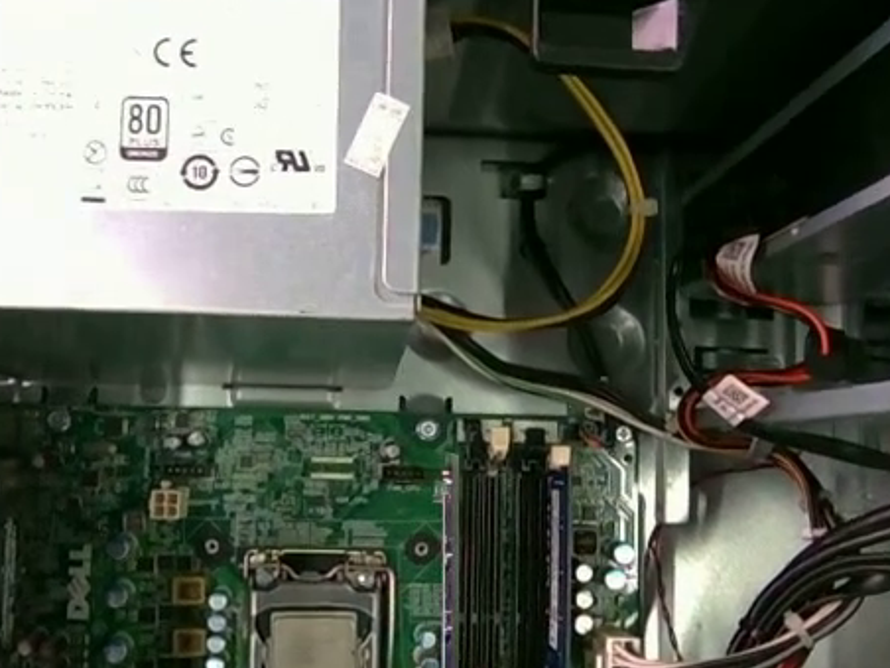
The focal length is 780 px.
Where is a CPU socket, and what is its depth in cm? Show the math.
Location: (317, 619)
Edges: (251, 649), (384, 649)
Span in the image = 384 − 251 = 133 px
Real span ≈ 4.7 cm
Distance from the camera = focal length × real span / span in the image = 780 × 4.7 / 133 = 27.6 cm
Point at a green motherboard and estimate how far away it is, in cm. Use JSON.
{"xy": [229, 613], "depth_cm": 27.7}
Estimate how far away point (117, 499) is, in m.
0.279
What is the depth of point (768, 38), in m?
0.211
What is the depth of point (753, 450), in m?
0.261
